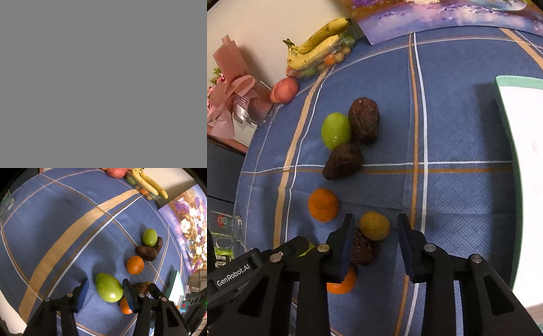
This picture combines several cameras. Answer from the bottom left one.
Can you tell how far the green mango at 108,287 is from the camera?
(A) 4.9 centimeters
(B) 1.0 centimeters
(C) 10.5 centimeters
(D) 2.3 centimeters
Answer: C
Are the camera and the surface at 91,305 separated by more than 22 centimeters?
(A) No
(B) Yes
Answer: A
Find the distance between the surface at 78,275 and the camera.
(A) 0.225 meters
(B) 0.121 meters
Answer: B
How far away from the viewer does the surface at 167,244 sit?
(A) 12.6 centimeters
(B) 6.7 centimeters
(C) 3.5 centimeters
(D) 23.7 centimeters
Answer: D
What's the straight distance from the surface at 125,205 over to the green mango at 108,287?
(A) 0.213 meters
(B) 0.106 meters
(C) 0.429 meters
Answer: A
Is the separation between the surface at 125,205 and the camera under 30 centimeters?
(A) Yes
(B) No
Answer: A
